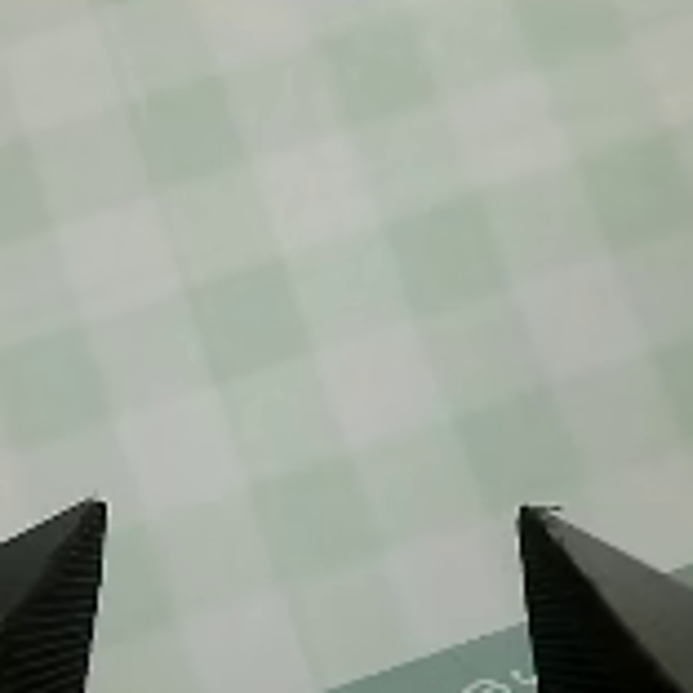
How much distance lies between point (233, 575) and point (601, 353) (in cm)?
15.8

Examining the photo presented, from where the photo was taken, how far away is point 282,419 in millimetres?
392

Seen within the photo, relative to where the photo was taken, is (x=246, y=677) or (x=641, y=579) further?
(x=246, y=677)

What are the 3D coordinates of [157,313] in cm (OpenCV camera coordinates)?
(-7.0, -1.2, 39.7)

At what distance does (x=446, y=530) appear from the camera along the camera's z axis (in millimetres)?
386

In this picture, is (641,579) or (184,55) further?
(184,55)

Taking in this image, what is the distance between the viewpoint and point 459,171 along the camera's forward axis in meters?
0.408

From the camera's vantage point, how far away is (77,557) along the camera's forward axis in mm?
109

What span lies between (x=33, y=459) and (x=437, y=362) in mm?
153

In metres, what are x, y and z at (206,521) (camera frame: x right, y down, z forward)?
(-0.051, 0.064, 0.385)

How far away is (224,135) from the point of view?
409 millimetres

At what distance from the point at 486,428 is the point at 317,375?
2.56 inches

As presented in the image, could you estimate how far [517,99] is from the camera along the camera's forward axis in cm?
41.2

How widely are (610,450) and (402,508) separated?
79 mm

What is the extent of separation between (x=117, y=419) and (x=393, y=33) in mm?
182

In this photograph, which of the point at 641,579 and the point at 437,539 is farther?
the point at 437,539

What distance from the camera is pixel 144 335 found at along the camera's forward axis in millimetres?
396

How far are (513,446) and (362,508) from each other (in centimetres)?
6.0

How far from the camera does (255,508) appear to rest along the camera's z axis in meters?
0.386

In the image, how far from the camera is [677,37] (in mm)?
416

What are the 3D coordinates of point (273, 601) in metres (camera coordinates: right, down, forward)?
(-0.026, 0.092, 0.380)
